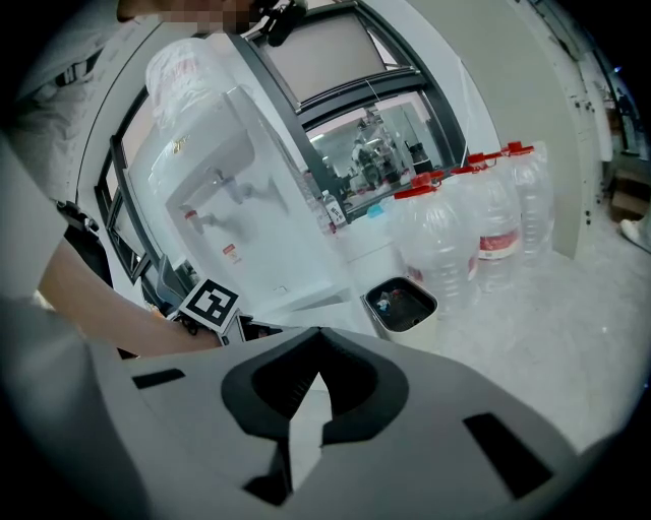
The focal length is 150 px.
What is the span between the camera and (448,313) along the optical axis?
1.467 ft

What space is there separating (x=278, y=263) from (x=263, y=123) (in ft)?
0.88

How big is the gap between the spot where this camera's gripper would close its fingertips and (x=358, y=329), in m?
0.33

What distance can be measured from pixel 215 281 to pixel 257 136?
235 millimetres

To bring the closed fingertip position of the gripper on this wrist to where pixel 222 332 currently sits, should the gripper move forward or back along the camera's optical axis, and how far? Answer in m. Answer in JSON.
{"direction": "forward", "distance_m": 0.045}

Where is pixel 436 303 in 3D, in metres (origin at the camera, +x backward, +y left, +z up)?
(-0.364, -0.320, -0.135)

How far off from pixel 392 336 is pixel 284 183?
0.46 meters

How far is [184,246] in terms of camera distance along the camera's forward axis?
0.27 meters

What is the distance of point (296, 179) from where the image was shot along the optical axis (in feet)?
0.86

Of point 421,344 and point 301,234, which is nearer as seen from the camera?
point 301,234

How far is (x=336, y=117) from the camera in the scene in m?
0.77

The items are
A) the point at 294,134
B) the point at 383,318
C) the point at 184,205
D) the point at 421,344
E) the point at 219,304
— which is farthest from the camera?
the point at 294,134

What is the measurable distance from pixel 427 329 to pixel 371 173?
1067 mm

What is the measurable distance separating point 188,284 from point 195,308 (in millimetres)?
1719

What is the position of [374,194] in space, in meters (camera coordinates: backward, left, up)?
(-1.057, -0.381, 0.450)

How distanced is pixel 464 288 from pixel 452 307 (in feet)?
0.26

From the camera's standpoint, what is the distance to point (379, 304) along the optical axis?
54.5 cm

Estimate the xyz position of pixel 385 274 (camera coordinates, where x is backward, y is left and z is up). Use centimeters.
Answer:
(-64.8, -27.3, -8.6)

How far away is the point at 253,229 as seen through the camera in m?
0.29

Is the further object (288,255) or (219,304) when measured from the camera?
(288,255)

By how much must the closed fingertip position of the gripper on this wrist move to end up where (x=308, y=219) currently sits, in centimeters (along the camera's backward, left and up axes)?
(-14.5, 1.7, 11.2)

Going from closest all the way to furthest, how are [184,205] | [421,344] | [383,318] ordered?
[184,205] < [421,344] < [383,318]

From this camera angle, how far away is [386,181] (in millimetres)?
1048

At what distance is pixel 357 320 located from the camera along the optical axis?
0.37 meters

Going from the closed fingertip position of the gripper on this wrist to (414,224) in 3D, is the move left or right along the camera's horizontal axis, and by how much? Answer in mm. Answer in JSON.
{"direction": "right", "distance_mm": 278}

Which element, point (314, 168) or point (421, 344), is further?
point (314, 168)

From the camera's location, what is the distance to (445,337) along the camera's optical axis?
0.41m
